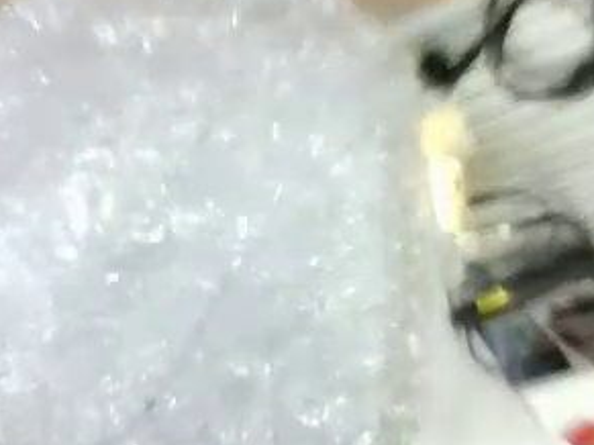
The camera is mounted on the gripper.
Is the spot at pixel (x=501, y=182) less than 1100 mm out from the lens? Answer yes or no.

yes

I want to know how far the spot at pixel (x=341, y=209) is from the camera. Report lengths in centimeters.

It's roughly 10 cm from the lens.

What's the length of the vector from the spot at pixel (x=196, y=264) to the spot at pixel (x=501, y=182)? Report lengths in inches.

They're about 30 in apart.

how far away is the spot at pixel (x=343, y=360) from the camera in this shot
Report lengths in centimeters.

About 10 cm.

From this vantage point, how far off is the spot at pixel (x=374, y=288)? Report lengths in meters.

Roughly 0.10 m.

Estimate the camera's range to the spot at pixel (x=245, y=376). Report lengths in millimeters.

The camera is 101 mm from the spot at pixel (x=245, y=376).

